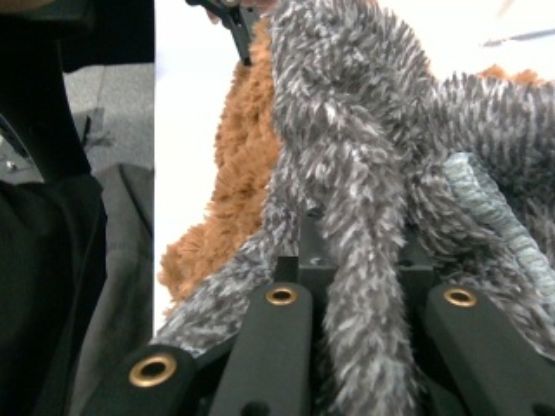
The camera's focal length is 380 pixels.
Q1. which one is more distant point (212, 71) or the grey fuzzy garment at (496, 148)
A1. point (212, 71)

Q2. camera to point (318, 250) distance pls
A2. 8.3 cm

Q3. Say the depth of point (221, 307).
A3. 9.5 cm

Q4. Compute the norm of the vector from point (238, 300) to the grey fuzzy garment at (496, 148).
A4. 11.1 cm

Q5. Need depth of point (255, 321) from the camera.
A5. 6.6 cm

